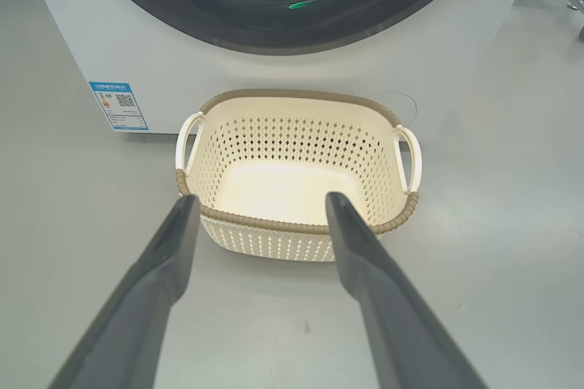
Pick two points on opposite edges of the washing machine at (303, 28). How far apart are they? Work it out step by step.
Real span ≈ 57.3 cm
Edges: (58, 28), (497, 28)
Apparent span = 497 - 58 = 439 px
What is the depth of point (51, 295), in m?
0.44
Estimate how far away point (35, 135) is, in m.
0.62
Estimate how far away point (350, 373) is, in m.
0.39
